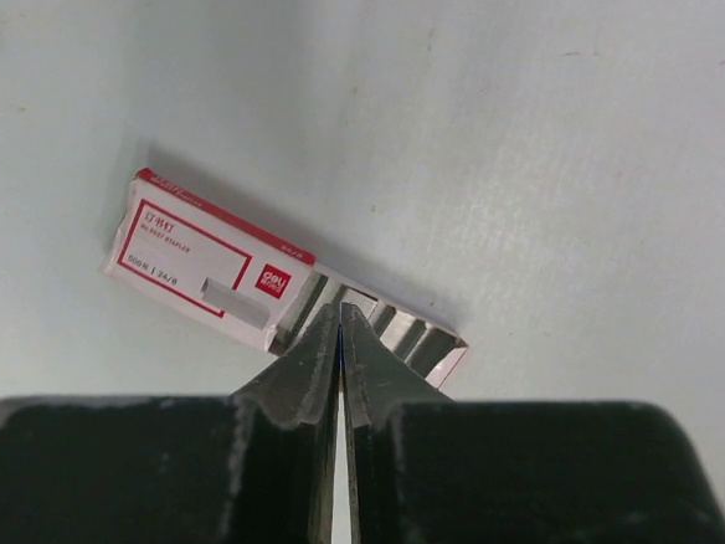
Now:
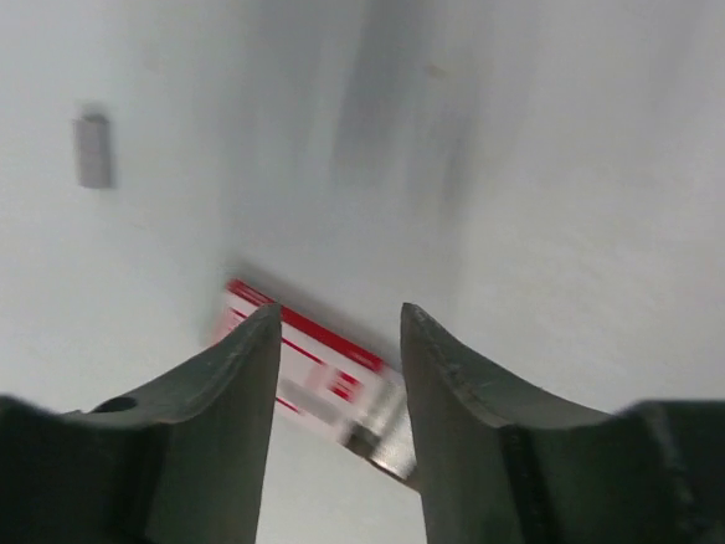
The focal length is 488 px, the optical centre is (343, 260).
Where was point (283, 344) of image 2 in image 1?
[210, 241]
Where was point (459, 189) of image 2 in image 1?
[399, 63]
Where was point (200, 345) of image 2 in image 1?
[104, 254]
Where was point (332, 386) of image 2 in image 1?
[261, 284]
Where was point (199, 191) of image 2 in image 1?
[105, 63]
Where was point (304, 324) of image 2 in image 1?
[232, 217]
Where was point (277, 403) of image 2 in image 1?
[199, 310]
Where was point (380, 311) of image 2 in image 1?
[313, 201]
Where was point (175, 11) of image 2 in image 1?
out of view
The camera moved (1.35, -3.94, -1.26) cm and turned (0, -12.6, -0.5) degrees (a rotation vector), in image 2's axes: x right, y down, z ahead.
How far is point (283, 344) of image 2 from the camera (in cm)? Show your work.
Match in image 1: (210, 241)
Lens distortion: small
Corrected for the turn = (210, 241) rotated by (0, 12.6, 0.5) degrees = (321, 241)
Parallax in y = 241 − 344 = -103 px
Pixels from centre = 241 − 260 = -19 px
Depth = (focal length × move down − pixels from centre × move ahead) / parallax = (488 × (-3.94) − (-19) × (-1.26)) / (-103) = (-1922.72 − 23.94) / (-103) = -1946.66 / (-103) = 18.9 cm
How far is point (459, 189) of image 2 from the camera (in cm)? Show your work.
Match in image 1: (399, 63)
Lens distortion: small
Corrected for the turn = (399, 63) rotated by (0, 12.6, 0.5) degrees = (514, 54)
Parallax in y = 54 − 189 = -135 px
Pixels from centre = 54 − 260 = -206 px
Depth = (focal length × move down − pixels from centre × move ahead) / parallax = (488 × (-3.94) − (-206) × (-1.26)) / (-135) = (-1922.72 − 259.56) / (-135) = -2182.28 / (-135) = 16.2 cm
